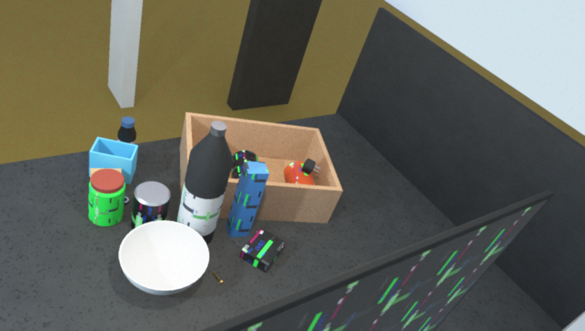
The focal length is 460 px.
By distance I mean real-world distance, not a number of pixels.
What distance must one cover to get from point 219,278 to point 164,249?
0.134 meters

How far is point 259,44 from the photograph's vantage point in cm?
281.7

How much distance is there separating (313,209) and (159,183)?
1.281 feet

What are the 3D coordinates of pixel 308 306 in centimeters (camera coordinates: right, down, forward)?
(1.3, 11.5, 37.4)

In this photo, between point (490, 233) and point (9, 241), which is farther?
point (9, 241)

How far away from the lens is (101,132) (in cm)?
253.4

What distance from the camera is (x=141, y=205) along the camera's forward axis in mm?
948

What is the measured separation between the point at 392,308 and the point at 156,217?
1.976 ft

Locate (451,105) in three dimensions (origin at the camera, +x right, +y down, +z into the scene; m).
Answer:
(0.453, -0.170, 1.302)

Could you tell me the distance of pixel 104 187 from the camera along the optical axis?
93.4 cm

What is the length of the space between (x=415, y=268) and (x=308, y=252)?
657 mm

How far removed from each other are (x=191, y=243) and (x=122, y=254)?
145mm

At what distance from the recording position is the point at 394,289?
483 millimetres

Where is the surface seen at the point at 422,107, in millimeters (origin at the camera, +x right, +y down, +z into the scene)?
(393, -176, 1381)

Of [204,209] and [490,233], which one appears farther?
[204,209]

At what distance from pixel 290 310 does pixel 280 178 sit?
94.0 cm

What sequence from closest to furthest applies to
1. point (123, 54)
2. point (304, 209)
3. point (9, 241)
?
point (9, 241), point (304, 209), point (123, 54)

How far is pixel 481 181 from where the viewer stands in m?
1.270

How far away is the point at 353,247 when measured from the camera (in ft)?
3.848

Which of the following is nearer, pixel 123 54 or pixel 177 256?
pixel 177 256

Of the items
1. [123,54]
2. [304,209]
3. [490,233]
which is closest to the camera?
[490,233]

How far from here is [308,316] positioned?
1.285ft

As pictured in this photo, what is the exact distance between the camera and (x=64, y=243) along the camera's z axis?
3.090 feet
